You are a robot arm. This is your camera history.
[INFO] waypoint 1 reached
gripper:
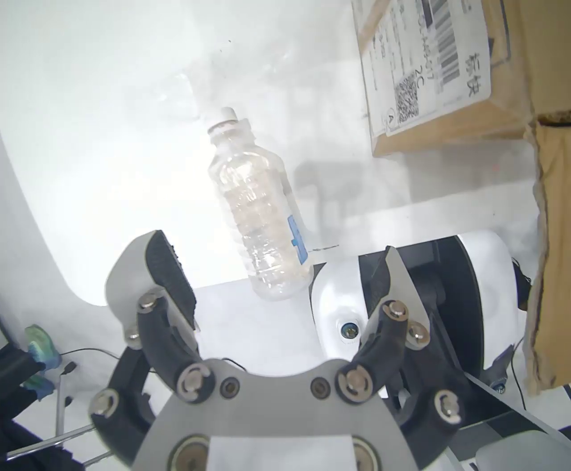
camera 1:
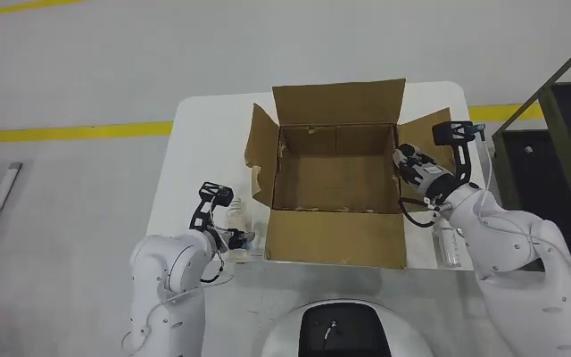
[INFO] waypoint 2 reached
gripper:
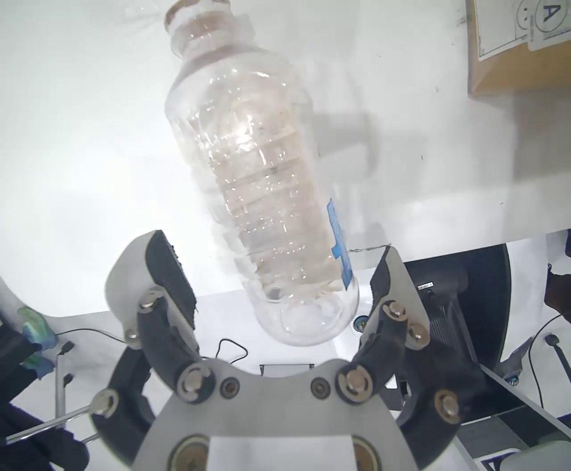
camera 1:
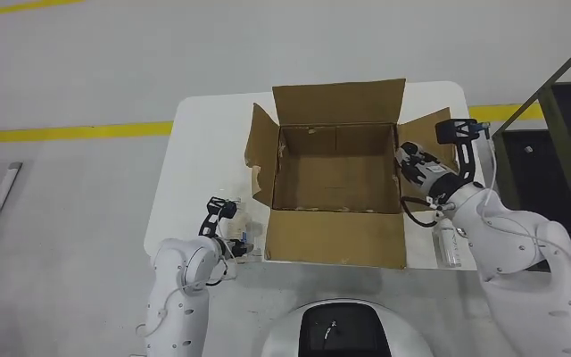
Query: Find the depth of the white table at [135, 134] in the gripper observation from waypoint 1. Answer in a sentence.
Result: The distance from the camera to the white table at [135, 134] in the gripper observation from waypoint 1 is 224 mm.
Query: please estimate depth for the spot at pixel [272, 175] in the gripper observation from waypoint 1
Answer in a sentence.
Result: The z-distance from the camera to the spot at pixel [272, 175] in the gripper observation from waypoint 1 is 189 mm.
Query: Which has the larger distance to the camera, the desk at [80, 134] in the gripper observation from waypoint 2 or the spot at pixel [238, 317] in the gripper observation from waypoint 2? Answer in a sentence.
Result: Comparing the desk at [80, 134] in the gripper observation from waypoint 2 with the spot at pixel [238, 317] in the gripper observation from waypoint 2, the object at greater depth is the spot at pixel [238, 317] in the gripper observation from waypoint 2.
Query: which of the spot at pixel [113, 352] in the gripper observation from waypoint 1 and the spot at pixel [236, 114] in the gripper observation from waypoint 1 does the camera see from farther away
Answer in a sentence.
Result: Of the pair the spot at pixel [113, 352] in the gripper observation from waypoint 1 and the spot at pixel [236, 114] in the gripper observation from waypoint 1, the one farther out is the spot at pixel [113, 352] in the gripper observation from waypoint 1.
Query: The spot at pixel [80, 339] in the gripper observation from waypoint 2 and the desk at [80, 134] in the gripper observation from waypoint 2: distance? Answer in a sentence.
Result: The vector from the spot at pixel [80, 339] in the gripper observation from waypoint 2 to the desk at [80, 134] in the gripper observation from waypoint 2 has a length of 1506 mm.
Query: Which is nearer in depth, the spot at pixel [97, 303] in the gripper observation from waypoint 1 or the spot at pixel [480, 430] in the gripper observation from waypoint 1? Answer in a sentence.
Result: In the comparison between the spot at pixel [97, 303] in the gripper observation from waypoint 1 and the spot at pixel [480, 430] in the gripper observation from waypoint 1, the closer to the camera is the spot at pixel [97, 303] in the gripper observation from waypoint 1.
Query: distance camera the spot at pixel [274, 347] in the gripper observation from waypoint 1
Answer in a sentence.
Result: Relative to the camera, the spot at pixel [274, 347] in the gripper observation from waypoint 1 sits at a depth of 1045 mm.
